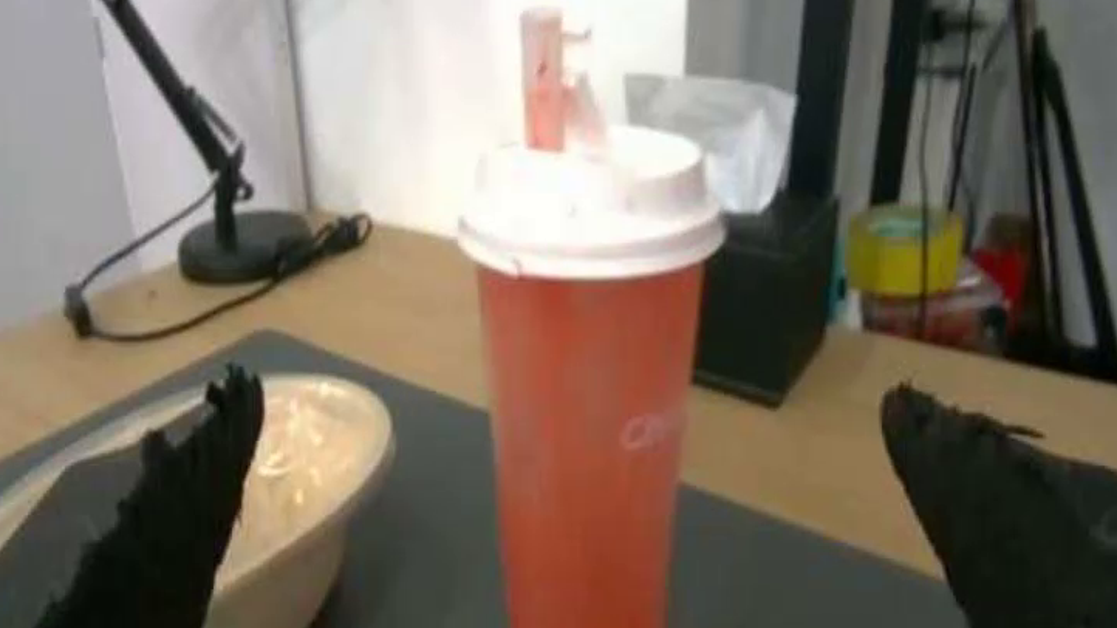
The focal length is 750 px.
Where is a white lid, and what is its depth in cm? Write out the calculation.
Position in the image: (621, 212)
Opposite edges: (471, 202), (715, 202)
Size in pixels = 715 - 471 = 244 px
Real size ≈ 7.7 cm
Distance = focal length × real size / size in pixels = 750 × 7.7 / 244 = 23.7 cm
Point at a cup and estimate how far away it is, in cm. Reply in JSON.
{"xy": [590, 246], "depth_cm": 21.6}
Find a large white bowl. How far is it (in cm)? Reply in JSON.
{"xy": [322, 460], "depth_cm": 41.7}
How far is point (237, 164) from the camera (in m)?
0.83
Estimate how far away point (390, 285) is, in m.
0.77
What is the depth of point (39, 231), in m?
1.10
